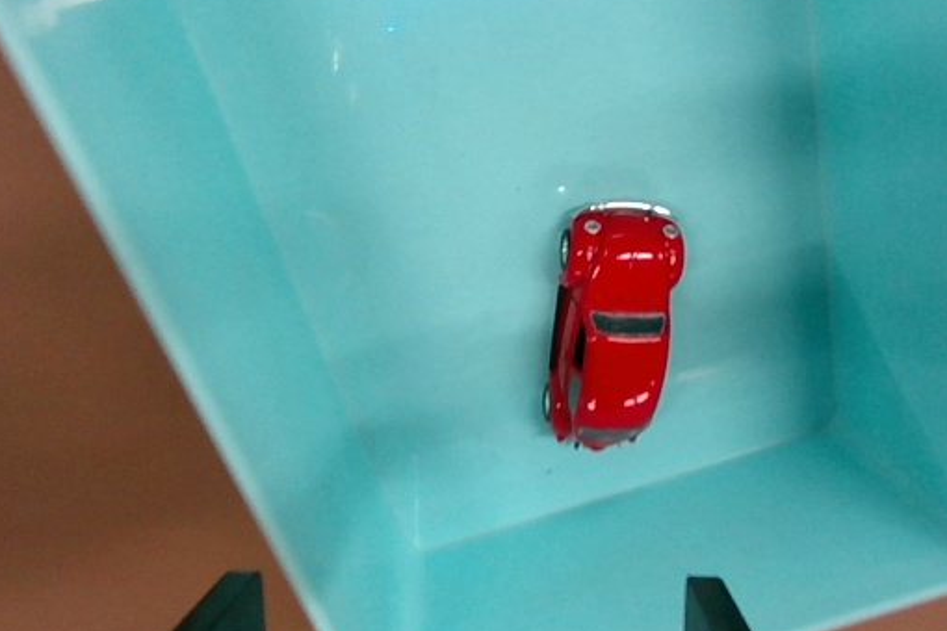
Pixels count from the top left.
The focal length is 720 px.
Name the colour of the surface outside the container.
The surface outside the container is brown.

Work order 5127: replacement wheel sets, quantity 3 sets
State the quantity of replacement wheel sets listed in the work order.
The work order lists 3 sets.

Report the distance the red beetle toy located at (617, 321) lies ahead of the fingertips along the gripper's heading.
About 11.8 cm

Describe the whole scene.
A shiny red toy car sits inside a light blue, open container, seen from above. The container rests on a brown surface, and two dark gripper tips show at the bottom edge of the photo.

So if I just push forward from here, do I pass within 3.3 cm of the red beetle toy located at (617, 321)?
Nope

